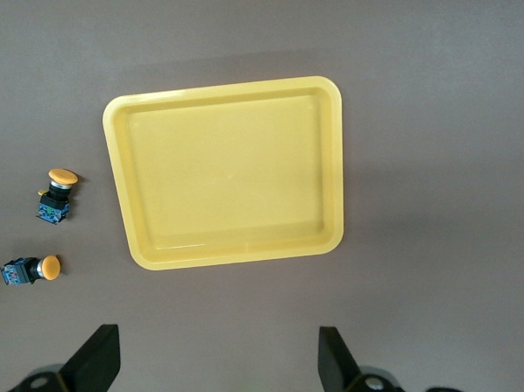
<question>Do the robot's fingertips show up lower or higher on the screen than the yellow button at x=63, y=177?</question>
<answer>Lower</answer>
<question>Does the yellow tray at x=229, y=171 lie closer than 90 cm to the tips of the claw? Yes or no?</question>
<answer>Yes</answer>
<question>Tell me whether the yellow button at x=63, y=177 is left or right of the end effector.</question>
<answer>left</answer>
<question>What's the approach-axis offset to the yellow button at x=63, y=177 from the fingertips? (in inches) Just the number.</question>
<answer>13.6</answer>
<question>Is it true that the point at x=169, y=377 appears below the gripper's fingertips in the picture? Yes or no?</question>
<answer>Yes</answer>
